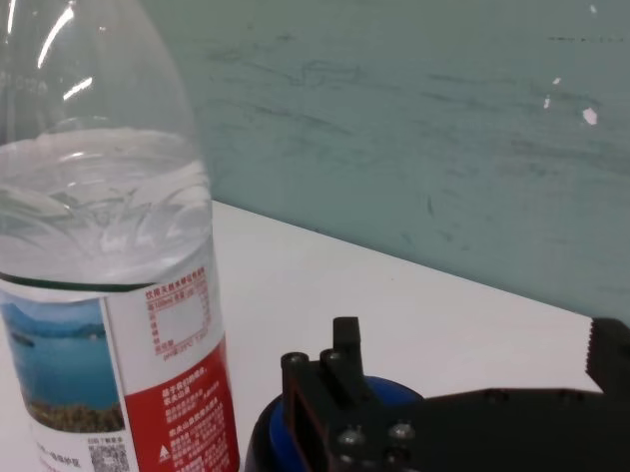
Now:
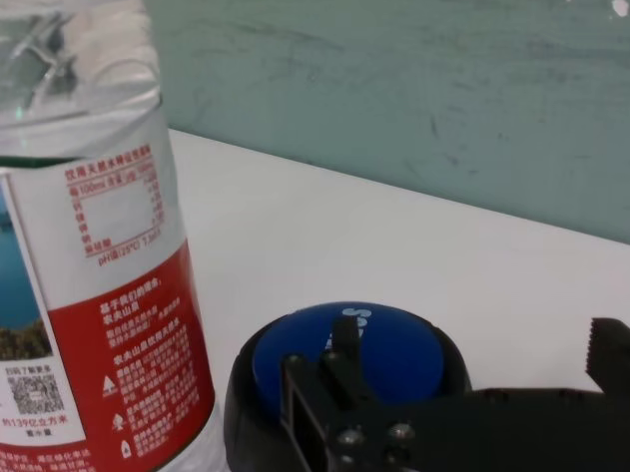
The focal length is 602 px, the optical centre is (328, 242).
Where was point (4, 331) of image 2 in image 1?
[91, 411]
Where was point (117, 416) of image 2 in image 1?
out of view
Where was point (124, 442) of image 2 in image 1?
out of view
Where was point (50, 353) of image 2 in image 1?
[123, 428]
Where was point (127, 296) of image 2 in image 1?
[182, 383]
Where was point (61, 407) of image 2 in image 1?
[127, 469]
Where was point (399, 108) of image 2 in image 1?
[400, 188]
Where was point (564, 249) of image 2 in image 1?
[545, 323]
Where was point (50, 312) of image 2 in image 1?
[126, 397]
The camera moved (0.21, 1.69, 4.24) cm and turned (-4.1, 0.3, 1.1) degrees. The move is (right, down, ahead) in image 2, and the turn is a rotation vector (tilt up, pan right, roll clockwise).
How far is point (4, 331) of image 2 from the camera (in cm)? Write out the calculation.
Same point in image 1: (91, 411)
Lens distortion: small
Without the rotation = (91, 411) rotated by (4.1, -0.3, -1.1) degrees = (94, 370)
Parallax in x = 94 - 4 = 90 px
Pixels from centre = 94 - 328 = -234 px
Depth = (focal length * move right - pixels from centre * move ahead) / parallax = (602 * 0.21 - (-234) * 4.24) / 90 = (126.42 - (-992.16)) / 90 = 1118.58 / 90 = 12.4 cm
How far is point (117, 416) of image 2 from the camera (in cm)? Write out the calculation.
Same point in image 1: out of view, so can't triangulate
Depth ~ 14.3 cm
